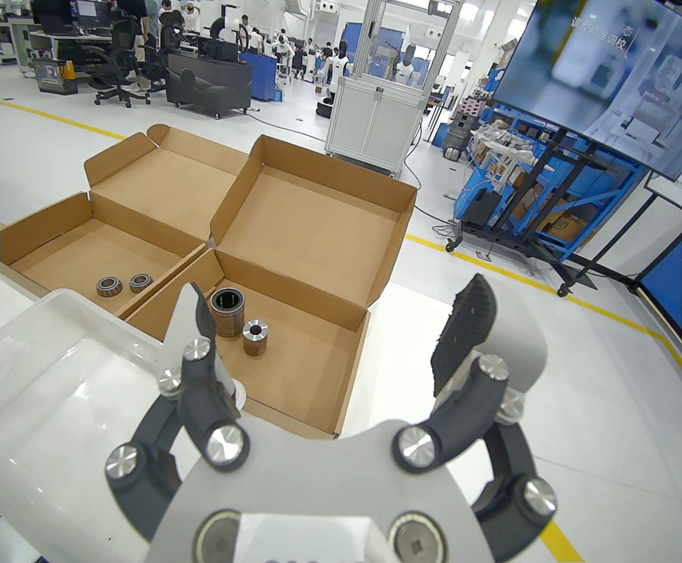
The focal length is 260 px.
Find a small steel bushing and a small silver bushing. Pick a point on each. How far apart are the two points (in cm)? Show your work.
Small steel bushing: at (110, 286), depth: about 42.9 cm
Small silver bushing: at (226, 302), depth: about 41.7 cm
Difference across the image: about 21.1 cm
Depth difference = 42.9 - 41.7 = 1.2 cm
Distance = sqrt(difference across the image^2 + depth difference^2) = sqrt(21.1^2 + 1.2^2) = 21.1 cm
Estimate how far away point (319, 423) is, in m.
0.368
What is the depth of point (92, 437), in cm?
29.6
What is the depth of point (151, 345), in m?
0.306
